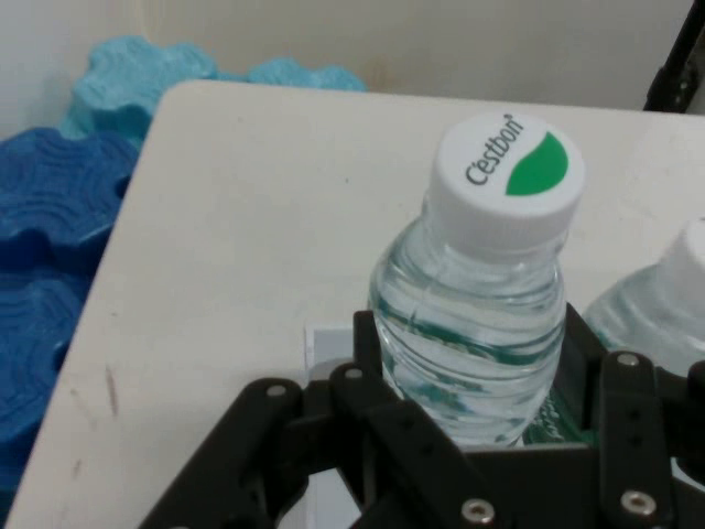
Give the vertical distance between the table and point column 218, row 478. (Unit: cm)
23.9
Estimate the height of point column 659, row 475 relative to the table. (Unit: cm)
25.3
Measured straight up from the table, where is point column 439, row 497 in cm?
25.6
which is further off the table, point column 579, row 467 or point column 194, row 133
point column 579, row 467
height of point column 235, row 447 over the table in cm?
23.4
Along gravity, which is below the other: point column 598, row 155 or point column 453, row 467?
point column 598, row 155
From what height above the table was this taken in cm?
35.2
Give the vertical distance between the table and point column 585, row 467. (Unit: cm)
24.4
